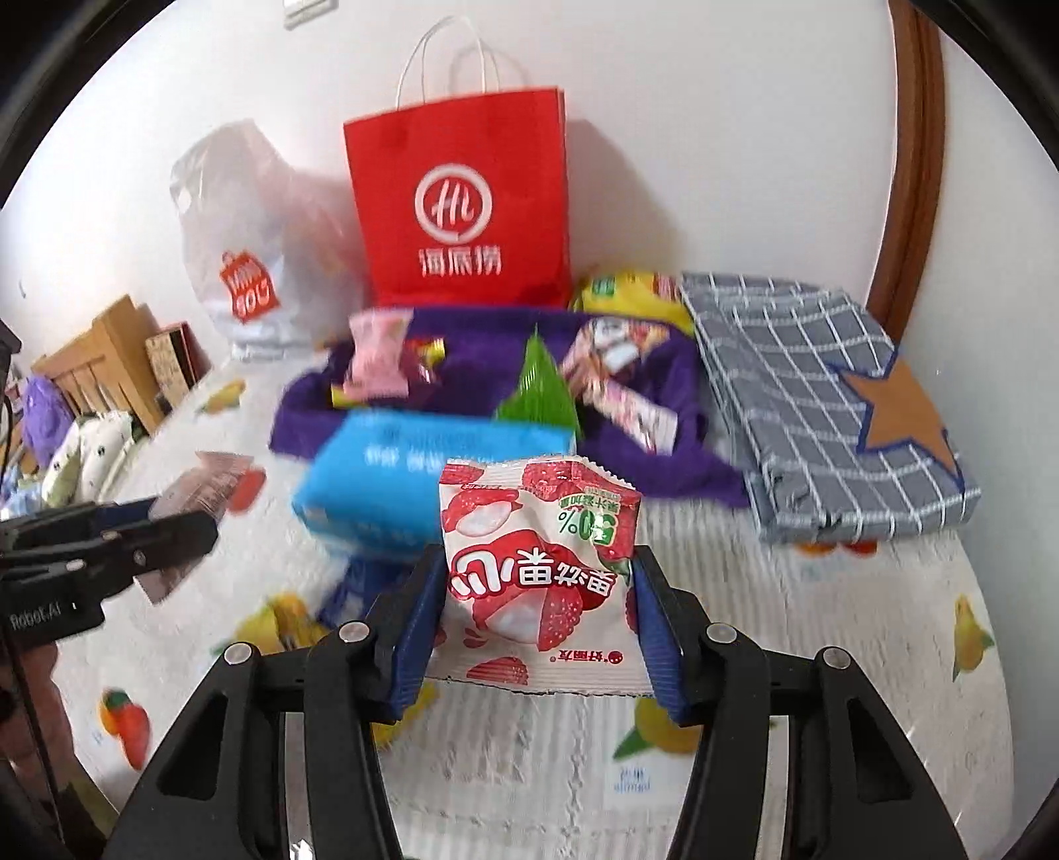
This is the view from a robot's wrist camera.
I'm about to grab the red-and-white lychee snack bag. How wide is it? I'd say 4.7 cm.
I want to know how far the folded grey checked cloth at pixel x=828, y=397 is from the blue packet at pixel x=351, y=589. Close to 40.7 cm.
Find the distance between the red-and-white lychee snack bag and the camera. I'd say 9.8 cm.
